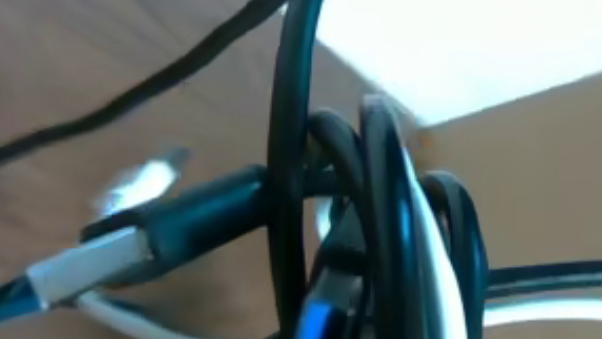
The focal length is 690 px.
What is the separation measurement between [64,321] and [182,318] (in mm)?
97

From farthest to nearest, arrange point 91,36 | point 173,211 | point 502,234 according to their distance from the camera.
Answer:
point 502,234 > point 91,36 > point 173,211

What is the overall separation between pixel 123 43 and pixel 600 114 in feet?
2.071

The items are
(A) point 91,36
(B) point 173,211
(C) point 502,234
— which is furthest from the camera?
(C) point 502,234

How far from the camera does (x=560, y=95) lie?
0.922m

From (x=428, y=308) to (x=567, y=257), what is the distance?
0.856 m

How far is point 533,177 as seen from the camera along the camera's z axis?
0.915 m

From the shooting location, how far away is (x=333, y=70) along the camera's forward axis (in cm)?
82.2

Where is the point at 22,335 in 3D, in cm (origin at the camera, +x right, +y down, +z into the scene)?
(-15.1, 9.3, 41.8)

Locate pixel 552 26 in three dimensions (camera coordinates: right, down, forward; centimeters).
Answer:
(30.6, -17.6, 79.8)

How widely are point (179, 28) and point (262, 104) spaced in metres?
0.111

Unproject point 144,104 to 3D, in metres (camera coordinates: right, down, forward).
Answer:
(-0.112, -0.048, 0.546)

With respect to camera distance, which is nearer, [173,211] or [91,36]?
[173,211]

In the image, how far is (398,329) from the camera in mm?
76

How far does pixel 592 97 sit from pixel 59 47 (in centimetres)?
68.4

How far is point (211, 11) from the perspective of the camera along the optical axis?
64.4 cm

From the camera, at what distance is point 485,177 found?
96.1 centimetres

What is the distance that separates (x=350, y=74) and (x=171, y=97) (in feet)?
1.103

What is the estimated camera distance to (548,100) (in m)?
0.932

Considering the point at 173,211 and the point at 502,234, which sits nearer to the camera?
the point at 173,211

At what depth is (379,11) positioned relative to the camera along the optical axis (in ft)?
2.509

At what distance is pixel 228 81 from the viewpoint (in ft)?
2.108
